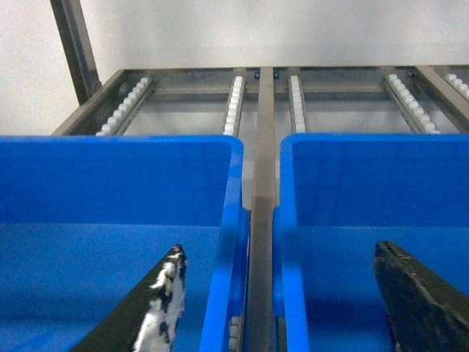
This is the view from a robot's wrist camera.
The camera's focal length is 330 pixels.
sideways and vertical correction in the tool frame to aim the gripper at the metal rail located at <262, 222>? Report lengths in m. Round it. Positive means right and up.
0.01, -0.23
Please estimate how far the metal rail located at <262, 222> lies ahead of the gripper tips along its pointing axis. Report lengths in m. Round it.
0.32
